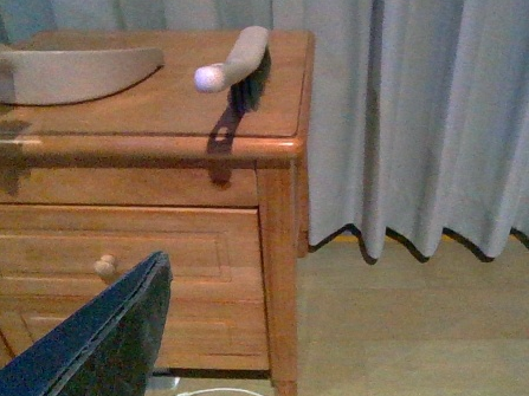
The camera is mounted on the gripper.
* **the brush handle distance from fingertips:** 34.8 centimeters
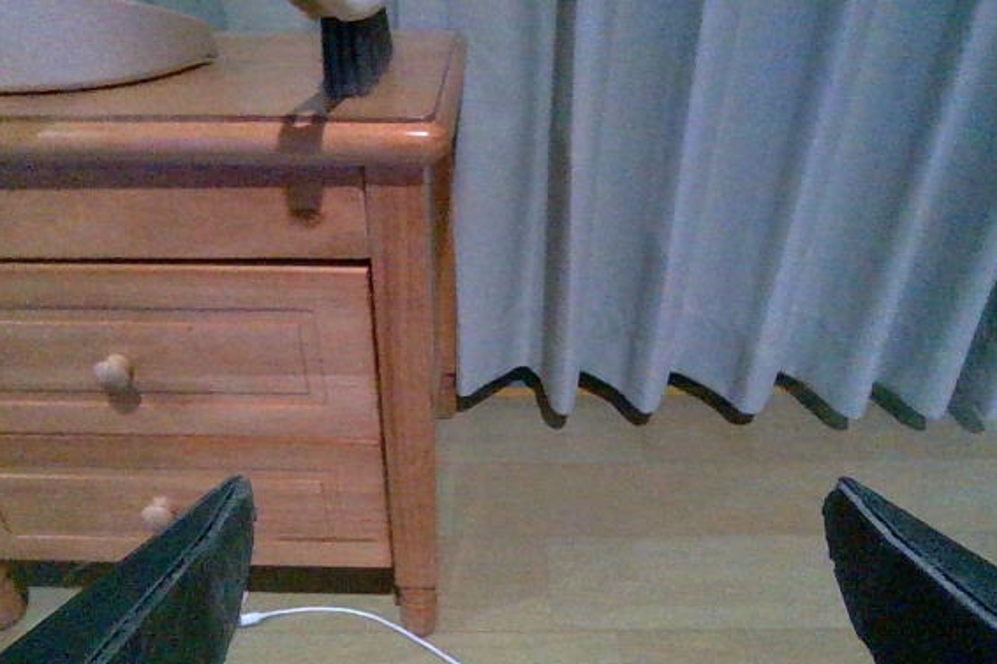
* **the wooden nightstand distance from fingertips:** 42.3 centimeters
